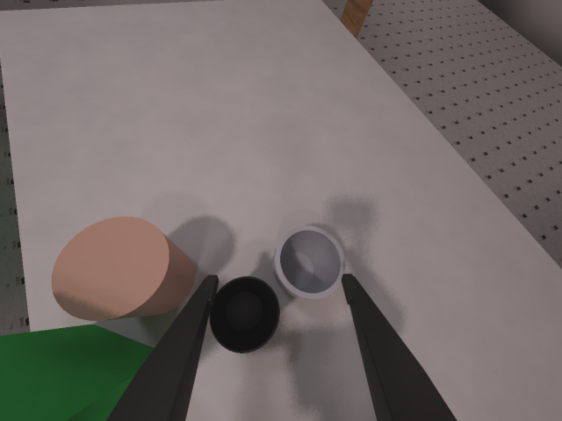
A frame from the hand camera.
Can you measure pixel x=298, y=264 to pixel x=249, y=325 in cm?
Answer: 7
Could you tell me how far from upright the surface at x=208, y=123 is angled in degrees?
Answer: 90
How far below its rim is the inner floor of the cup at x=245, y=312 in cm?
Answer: 7
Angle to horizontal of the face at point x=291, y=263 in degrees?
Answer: 0
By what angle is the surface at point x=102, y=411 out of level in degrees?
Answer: 90
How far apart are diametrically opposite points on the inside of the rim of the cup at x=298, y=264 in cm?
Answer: 5
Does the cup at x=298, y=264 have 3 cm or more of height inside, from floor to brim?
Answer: yes
